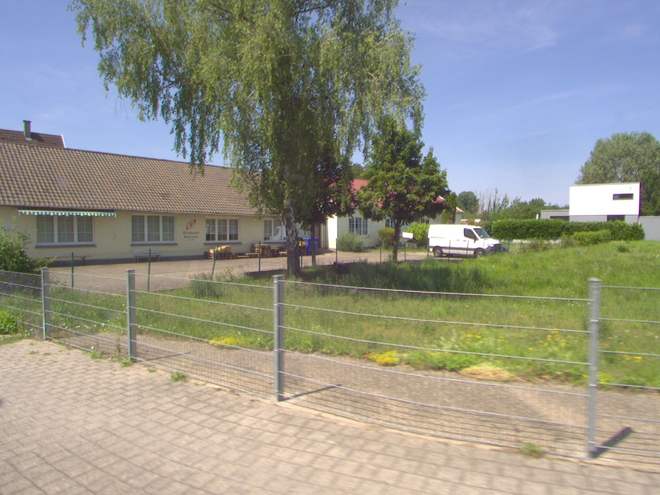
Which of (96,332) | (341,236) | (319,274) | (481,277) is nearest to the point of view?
(96,332)

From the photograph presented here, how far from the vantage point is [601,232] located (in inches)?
1936

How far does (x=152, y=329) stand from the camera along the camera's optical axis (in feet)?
23.9

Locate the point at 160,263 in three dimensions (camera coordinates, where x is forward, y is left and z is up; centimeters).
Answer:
(2511, 953, -86)

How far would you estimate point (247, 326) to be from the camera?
706 cm

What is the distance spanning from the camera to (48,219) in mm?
23170

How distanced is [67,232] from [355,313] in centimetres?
2023

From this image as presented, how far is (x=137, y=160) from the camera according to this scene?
30.6m

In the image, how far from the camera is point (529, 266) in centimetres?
2357

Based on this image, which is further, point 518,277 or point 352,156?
point 518,277

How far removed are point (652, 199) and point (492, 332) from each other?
2876 inches

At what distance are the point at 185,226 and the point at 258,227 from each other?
549cm

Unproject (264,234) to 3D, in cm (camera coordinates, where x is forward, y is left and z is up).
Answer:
(3223, 474, 90)

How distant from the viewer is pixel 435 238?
108 feet

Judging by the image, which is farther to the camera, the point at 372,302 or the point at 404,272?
the point at 404,272

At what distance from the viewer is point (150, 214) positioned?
26.6 metres

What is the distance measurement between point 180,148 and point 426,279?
883 centimetres

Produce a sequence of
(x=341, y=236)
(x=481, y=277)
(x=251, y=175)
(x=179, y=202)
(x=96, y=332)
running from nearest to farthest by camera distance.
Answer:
(x=96, y=332) < (x=251, y=175) < (x=481, y=277) < (x=179, y=202) < (x=341, y=236)

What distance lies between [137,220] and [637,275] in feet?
84.4

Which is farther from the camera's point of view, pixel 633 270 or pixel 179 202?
pixel 179 202

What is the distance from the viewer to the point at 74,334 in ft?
23.9

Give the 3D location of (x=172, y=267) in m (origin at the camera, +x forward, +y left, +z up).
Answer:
(23.30, 8.22, -1.01)

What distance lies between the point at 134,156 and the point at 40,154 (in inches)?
225
